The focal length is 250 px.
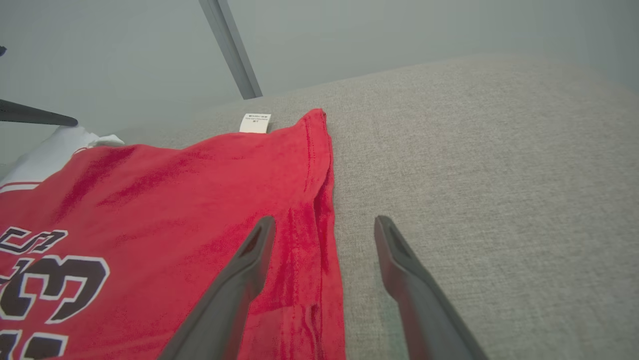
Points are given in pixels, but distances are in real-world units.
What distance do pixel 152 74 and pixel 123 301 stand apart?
2.215ft

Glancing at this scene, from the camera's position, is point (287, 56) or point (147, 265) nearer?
point (147, 265)

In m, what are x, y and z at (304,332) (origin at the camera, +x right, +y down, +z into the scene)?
(-0.007, 0.058, 0.107)

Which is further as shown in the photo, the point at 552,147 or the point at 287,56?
the point at 287,56

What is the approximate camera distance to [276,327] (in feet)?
0.365

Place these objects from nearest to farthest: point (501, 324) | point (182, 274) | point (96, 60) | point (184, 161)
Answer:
point (501, 324) < point (182, 274) < point (184, 161) < point (96, 60)

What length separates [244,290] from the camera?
7.5 centimetres

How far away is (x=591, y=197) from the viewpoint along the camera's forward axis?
131 millimetres

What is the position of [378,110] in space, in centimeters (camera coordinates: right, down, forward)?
(5.6, -8.5, 23.4)

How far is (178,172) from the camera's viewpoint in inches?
8.13

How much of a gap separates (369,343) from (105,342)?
13.4 cm

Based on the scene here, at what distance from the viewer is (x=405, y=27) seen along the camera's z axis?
499mm

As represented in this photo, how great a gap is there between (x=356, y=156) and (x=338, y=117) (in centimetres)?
6.9

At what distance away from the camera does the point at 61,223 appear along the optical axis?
0.190 meters

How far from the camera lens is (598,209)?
0.410 ft

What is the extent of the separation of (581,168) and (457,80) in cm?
15.1

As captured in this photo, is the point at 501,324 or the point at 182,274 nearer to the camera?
the point at 501,324

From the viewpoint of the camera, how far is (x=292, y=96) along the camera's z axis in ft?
1.010

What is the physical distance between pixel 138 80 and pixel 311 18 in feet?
1.525

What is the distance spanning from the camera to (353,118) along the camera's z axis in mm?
229

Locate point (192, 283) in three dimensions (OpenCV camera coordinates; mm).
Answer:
(-71, 47, 137)

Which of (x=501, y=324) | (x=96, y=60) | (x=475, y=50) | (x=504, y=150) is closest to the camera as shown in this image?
(x=501, y=324)

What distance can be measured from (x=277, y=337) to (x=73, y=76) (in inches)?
34.32
